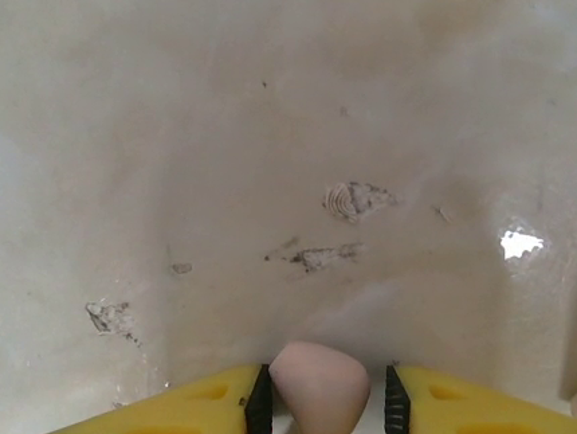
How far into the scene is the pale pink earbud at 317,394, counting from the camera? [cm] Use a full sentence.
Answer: From the lens, the pale pink earbud at 317,394 is about 8.5 cm away.
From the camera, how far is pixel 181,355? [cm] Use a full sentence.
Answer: The distance from the camera to pixel 181,355 is 9.5 cm.
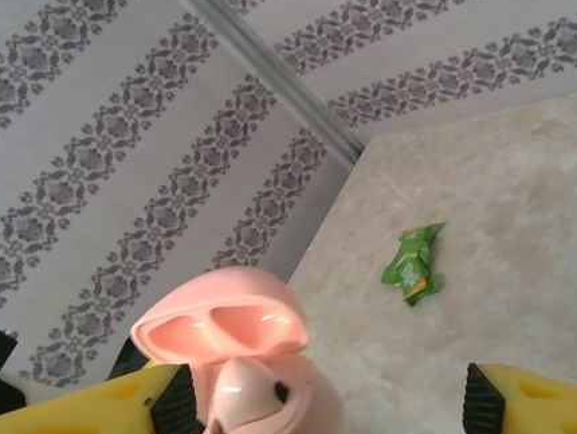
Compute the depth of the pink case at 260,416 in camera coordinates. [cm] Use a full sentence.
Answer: In camera coordinates, the pink case at 260,416 has a depth of 11.3 cm.
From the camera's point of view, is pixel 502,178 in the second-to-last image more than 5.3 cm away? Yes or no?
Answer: Yes
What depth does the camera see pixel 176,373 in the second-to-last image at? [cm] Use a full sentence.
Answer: The distance from the camera to pixel 176,373 in the second-to-last image is 9.6 cm.
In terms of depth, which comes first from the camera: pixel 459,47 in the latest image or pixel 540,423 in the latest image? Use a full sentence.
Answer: Of pixel 459,47 in the latest image and pixel 540,423 in the latest image, the camera is closer to pixel 540,423 in the latest image.
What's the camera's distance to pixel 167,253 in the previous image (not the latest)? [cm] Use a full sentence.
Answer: The distance between the lens and pixel 167,253 in the previous image (not the latest) is 8.9 cm.
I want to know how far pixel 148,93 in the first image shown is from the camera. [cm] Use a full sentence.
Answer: The distance between the camera and pixel 148,93 in the first image shown comes out to 8.1 cm.
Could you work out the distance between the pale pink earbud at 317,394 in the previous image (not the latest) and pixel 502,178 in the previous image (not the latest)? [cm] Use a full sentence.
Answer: From the pale pink earbud at 317,394 in the previous image (not the latest) to pixel 502,178 in the previous image (not the latest) it is 4.5 cm.
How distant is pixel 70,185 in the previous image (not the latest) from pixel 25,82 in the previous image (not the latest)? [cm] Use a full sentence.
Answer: Between pixel 25,82 in the previous image (not the latest) and pixel 70,185 in the previous image (not the latest), the distance is 1.7 cm.
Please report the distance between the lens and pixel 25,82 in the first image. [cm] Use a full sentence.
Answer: Pixel 25,82 in the first image lies at roughly 8.2 cm from the camera.
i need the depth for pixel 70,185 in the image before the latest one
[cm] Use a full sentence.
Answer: The picture puts pixel 70,185 in the image before the latest one at a depth of 8.7 cm.
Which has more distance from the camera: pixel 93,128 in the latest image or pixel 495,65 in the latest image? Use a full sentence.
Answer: Of pixel 495,65 in the latest image and pixel 93,128 in the latest image, the more distant from the viewpoint is pixel 93,128 in the latest image.
